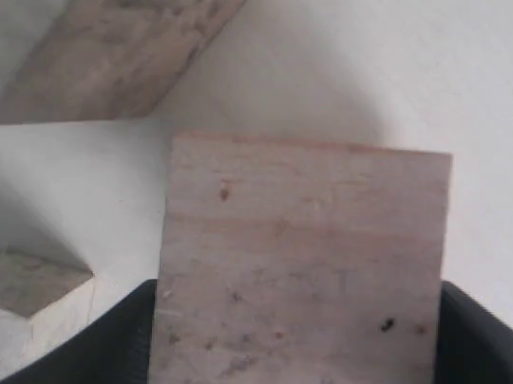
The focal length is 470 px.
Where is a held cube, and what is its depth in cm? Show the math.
Position in the image: (301, 279)
Edge pixels: (159, 270), (438, 294)
Size in pixels = √((438 − 159)² + (294 − 270)²) = 280 px
Real size ≈ 6.0 cm
Distance = focal length × real size ÷ size in pixels = 470 × 6.0 ÷ 280 = 10.1 cm
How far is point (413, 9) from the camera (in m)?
0.149
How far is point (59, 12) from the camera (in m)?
0.085
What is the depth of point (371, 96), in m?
0.157
